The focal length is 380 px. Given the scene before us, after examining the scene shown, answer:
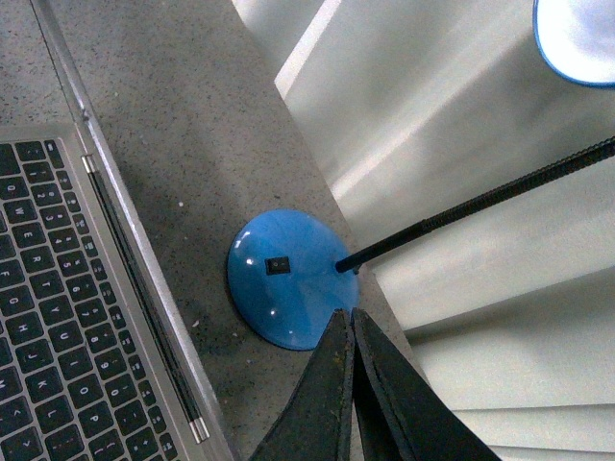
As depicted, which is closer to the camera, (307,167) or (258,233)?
(258,233)

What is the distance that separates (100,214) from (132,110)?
0.122 m

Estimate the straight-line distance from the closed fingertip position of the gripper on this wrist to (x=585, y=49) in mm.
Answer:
146

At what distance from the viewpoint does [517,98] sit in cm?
29.4

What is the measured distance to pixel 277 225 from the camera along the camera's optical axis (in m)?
0.374

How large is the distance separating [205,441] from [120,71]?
0.346 metres

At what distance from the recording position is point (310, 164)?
0.468 meters

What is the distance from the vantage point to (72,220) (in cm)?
28.7

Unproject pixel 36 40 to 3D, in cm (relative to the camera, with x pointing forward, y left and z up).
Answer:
(34.0, 24.3, 17.5)

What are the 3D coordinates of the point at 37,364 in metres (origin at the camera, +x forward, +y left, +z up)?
(0.238, 0.170, -0.082)

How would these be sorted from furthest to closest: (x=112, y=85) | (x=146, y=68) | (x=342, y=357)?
(x=146, y=68), (x=112, y=85), (x=342, y=357)

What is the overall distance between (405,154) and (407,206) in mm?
65

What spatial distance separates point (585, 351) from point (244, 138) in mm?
372

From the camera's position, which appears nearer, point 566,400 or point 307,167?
point 566,400

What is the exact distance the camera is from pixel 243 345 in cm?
32.4

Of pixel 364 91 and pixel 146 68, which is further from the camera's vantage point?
pixel 364 91

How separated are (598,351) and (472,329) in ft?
0.399

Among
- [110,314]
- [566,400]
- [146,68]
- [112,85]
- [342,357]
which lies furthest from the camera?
[146,68]

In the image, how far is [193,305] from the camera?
12.44 inches

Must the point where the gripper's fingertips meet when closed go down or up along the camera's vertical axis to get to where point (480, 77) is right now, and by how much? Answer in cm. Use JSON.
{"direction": "up", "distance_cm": 14.5}

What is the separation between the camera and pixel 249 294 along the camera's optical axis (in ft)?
1.088

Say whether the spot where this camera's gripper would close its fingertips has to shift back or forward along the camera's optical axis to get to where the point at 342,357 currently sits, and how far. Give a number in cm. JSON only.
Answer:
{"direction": "back", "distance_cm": 2.2}

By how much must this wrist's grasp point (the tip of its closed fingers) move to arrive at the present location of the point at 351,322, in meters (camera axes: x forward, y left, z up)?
(0.002, -0.004, -0.001)

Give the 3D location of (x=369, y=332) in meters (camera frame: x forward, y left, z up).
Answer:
(0.087, -0.014, -0.022)

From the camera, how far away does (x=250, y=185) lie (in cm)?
40.3

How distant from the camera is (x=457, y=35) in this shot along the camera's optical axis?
365 mm
